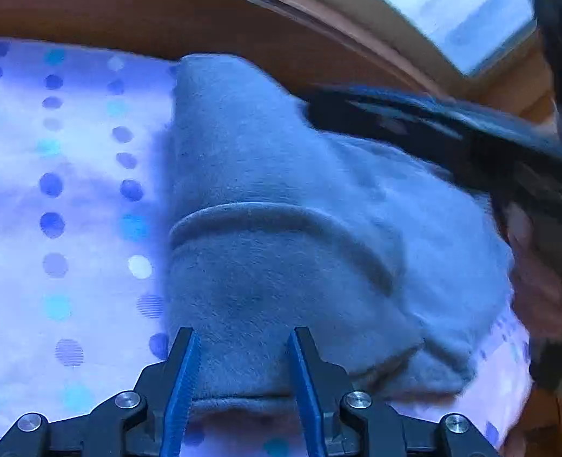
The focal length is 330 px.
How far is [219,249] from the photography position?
0.133m

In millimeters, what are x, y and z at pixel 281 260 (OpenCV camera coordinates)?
(0, 13, 133)

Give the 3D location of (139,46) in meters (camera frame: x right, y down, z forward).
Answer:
(-0.111, -0.152, 0.225)

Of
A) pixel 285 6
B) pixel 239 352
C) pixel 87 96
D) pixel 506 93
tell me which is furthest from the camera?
pixel 506 93

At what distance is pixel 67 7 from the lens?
6.55 inches

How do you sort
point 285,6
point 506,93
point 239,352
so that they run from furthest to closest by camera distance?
point 506,93 → point 285,6 → point 239,352

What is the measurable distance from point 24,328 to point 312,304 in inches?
4.80

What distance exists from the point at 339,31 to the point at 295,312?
11.71 inches

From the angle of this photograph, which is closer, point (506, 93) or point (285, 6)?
point (285, 6)

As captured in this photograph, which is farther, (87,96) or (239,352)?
(87,96)

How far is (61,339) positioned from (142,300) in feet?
0.138

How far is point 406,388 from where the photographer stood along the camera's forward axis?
0.723 feet

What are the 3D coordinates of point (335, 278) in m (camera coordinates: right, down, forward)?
(0.024, 0.021, 0.140)

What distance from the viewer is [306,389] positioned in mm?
81

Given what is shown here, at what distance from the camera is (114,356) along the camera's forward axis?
0.394 ft

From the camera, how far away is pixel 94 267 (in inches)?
5.21

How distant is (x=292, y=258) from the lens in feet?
0.440

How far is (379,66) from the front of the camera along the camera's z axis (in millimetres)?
341

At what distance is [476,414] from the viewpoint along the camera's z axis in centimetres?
28.3

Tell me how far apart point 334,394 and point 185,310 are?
76 millimetres

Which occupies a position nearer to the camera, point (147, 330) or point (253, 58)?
point (147, 330)

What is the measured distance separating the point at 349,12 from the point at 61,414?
480 millimetres

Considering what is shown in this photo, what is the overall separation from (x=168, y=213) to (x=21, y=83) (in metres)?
0.135
